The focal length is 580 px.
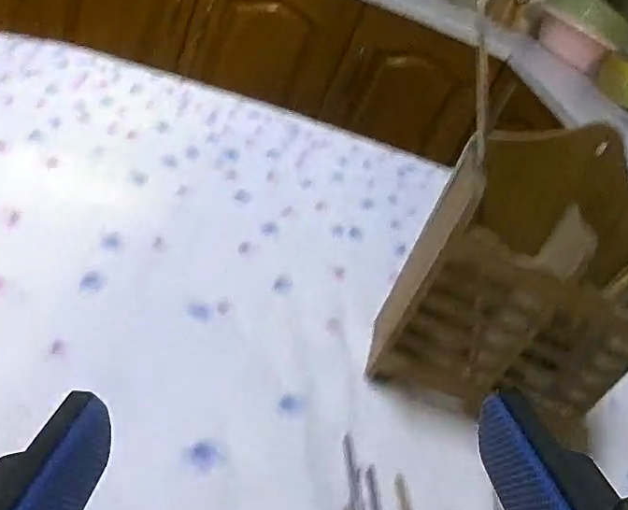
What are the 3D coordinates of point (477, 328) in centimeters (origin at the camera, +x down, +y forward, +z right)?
(4.0, 30.2, 8.8)

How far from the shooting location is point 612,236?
32.0cm

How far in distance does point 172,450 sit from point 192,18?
111.9 centimetres

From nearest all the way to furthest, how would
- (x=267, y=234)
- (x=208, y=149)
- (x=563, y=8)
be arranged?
(x=267, y=234)
(x=208, y=149)
(x=563, y=8)

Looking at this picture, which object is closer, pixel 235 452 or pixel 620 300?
pixel 235 452

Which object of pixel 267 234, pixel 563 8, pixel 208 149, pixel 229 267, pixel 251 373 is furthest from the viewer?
pixel 563 8

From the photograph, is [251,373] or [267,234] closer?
[251,373]

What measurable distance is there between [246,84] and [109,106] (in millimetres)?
854

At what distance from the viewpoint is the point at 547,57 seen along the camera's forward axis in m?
1.42

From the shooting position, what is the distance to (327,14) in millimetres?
1174

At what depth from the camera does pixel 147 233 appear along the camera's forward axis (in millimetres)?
356

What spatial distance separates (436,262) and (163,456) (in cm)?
16.1

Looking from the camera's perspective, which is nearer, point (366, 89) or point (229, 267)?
point (229, 267)

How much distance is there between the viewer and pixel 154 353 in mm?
288

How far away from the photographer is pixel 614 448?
362mm

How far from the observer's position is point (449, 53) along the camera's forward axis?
48.56 inches

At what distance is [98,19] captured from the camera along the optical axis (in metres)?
1.15

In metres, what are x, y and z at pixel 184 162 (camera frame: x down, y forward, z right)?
(-0.071, 0.434, -0.100)

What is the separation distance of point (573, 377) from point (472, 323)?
76 millimetres

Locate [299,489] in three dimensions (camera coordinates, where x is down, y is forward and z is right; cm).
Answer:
(11.2, 25.9, -0.6)

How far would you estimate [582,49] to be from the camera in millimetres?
1451

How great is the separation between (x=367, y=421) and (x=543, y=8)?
162.1cm

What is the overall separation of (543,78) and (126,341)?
1.10 m
